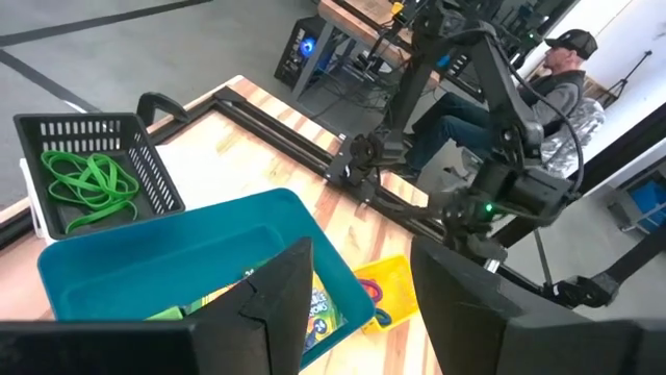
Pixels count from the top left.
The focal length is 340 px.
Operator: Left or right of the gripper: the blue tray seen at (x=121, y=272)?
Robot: left
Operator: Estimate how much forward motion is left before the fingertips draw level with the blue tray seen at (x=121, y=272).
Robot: Looks like 7.2 inches.
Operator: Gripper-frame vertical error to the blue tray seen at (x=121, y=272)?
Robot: Move 5.2 inches down.
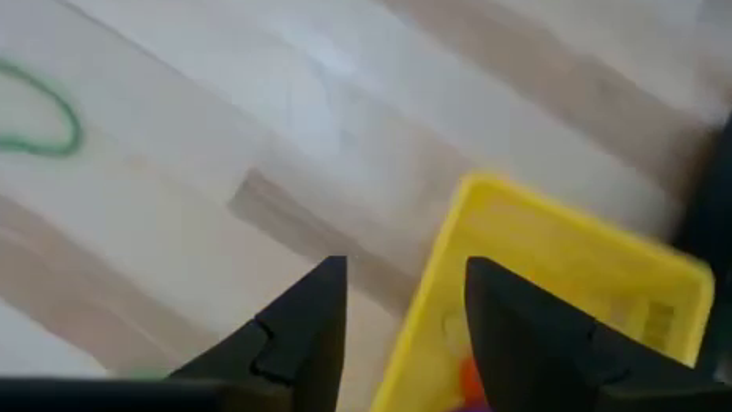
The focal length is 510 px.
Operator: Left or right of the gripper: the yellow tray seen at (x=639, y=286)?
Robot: right
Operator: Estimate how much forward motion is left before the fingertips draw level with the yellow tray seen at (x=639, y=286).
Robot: Looks like 4.3 inches.
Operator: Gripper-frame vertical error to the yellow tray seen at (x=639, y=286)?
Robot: Move 2.7 inches down.
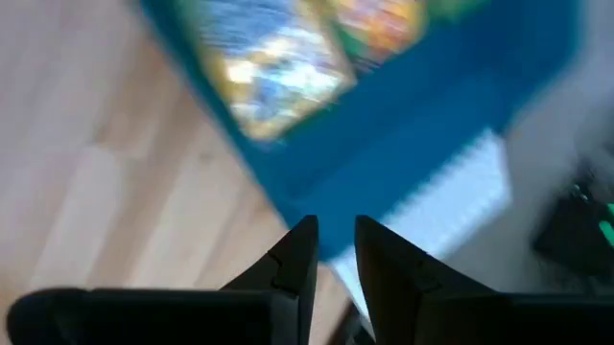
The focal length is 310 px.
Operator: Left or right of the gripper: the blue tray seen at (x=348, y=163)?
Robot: right
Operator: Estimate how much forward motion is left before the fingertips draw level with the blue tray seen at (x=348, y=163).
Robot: Looks like 5.4 inches.
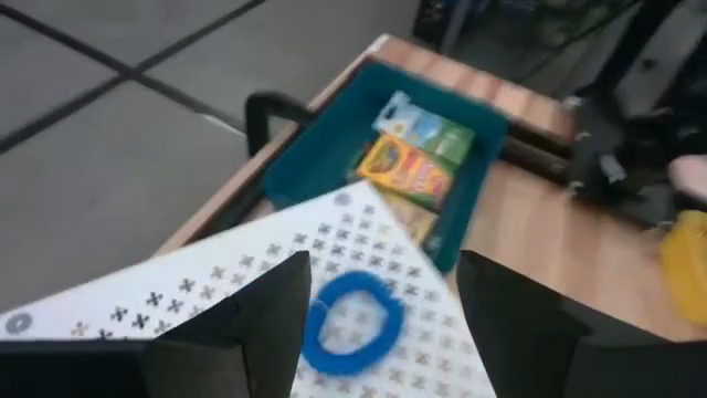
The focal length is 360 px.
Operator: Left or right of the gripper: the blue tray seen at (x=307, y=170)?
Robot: left
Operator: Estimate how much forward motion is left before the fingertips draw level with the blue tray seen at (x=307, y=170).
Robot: Looks like 10.8 inches.
